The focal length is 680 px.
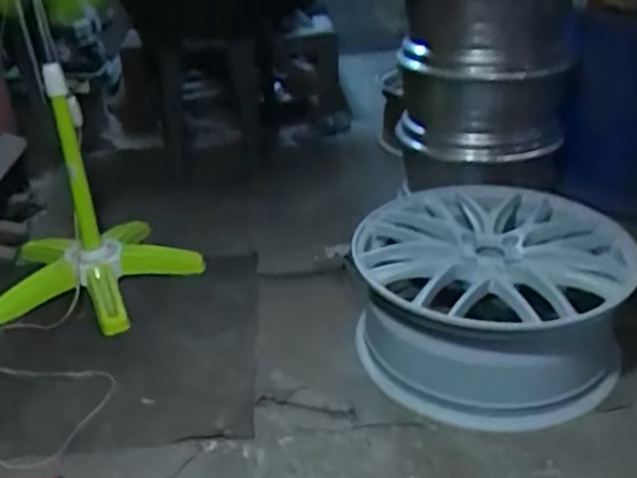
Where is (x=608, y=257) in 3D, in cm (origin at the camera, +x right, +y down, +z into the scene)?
(48.6, 3.2, 114.4)

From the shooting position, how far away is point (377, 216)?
130.4 cm

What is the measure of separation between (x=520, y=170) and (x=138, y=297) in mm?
972

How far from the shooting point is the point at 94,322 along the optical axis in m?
1.44

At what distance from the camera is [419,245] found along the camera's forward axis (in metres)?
1.22

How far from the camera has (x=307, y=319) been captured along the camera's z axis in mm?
1412

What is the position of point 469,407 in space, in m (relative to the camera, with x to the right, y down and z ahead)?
(0.244, 0.271, 1.091)

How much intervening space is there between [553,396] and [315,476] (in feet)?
1.31

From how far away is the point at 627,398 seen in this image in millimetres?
1112

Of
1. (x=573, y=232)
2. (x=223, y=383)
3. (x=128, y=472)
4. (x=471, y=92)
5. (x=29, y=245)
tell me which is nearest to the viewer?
(x=128, y=472)

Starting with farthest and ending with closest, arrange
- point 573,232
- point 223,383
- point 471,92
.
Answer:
1. point 471,92
2. point 223,383
3. point 573,232

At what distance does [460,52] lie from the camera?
1.34m

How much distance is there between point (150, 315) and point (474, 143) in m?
0.86

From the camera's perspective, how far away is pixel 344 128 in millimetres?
2641

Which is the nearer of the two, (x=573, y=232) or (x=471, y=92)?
(x=573, y=232)

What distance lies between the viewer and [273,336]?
53.99 inches

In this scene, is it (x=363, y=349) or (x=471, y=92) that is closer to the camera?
(x=363, y=349)

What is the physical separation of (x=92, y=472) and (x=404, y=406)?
51.7 cm

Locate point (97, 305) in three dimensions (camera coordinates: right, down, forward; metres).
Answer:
(-0.484, 0.146, 1.465)

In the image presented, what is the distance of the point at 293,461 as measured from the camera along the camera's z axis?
3.401 ft

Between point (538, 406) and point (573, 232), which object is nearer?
point (538, 406)

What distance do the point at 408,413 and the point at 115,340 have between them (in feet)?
2.15

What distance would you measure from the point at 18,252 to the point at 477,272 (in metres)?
1.21
